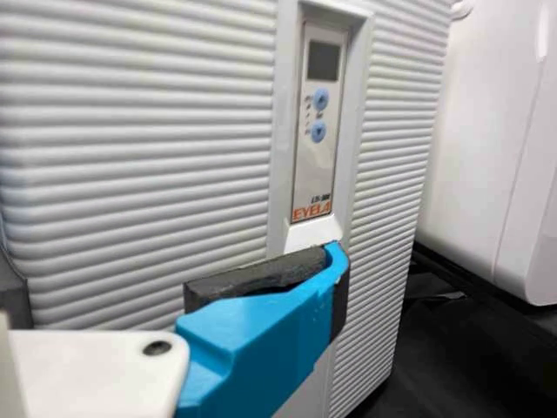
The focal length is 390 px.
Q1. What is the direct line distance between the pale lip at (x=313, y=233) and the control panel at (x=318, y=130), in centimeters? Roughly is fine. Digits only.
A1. 7

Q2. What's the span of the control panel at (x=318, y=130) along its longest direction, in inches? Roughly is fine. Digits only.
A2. 4

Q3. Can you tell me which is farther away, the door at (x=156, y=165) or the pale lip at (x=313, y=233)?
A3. pale lip

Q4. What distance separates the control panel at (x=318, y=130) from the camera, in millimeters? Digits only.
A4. 240

